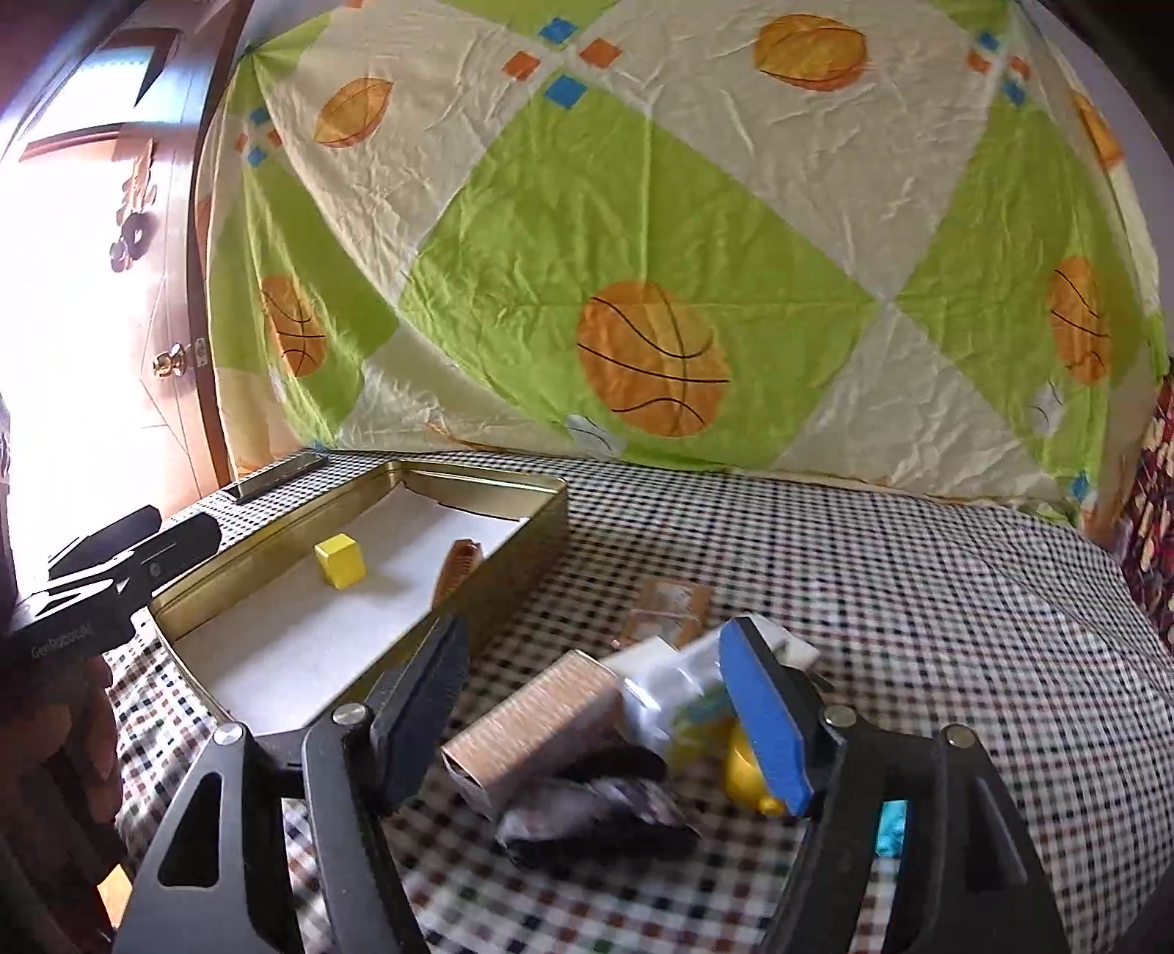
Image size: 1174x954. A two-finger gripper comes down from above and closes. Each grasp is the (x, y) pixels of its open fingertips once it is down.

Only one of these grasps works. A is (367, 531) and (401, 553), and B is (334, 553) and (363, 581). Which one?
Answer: B

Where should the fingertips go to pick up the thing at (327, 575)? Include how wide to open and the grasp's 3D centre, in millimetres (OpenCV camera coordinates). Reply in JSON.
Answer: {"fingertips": [[307, 578], [368, 553]], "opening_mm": 55, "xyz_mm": [-195, 46, 305]}

